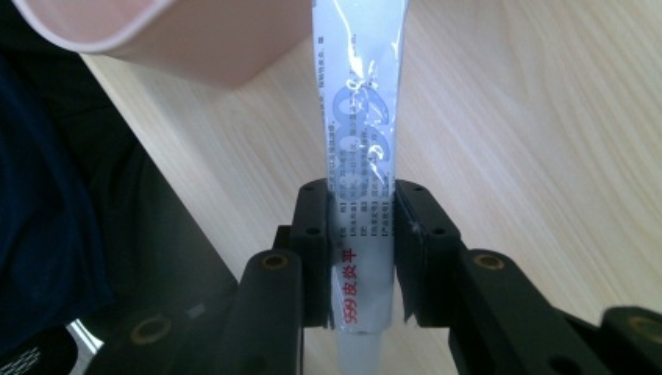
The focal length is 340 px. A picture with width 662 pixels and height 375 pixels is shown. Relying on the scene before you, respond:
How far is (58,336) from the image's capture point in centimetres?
33.0

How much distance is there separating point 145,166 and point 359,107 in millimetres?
287

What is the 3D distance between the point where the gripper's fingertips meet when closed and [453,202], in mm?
154

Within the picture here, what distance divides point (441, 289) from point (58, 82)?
392 millimetres

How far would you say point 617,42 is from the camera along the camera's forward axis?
0.719ft

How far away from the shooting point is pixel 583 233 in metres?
0.24

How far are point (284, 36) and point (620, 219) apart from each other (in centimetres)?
26.0

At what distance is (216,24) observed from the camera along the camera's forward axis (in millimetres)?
148

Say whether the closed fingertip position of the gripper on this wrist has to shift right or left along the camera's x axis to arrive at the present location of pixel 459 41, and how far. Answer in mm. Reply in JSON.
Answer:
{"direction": "right", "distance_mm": 79}

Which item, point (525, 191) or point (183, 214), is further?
point (183, 214)

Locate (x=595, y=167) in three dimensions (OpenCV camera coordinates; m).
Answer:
(0.182, -0.013, 0.231)

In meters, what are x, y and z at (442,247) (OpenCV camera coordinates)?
(0.025, 0.014, 0.076)

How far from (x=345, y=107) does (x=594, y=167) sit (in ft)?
0.75

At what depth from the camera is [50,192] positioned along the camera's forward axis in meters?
0.30

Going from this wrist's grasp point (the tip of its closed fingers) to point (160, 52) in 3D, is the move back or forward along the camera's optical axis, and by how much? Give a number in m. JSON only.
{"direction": "forward", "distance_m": 0.024}

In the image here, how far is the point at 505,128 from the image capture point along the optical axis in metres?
0.23

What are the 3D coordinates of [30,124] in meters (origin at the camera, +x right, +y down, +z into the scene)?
(-0.264, -0.055, 0.297)

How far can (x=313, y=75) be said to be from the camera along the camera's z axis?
24.0 centimetres

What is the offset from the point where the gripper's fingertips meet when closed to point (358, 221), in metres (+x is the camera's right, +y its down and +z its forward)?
(-0.001, 0.003, -0.017)

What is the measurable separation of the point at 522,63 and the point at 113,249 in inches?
14.76

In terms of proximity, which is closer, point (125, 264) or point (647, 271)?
point (647, 271)

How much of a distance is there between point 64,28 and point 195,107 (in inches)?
5.13

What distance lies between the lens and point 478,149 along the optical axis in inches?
9.33

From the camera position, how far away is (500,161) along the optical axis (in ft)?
0.78

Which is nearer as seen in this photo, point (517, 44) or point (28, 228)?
point (517, 44)
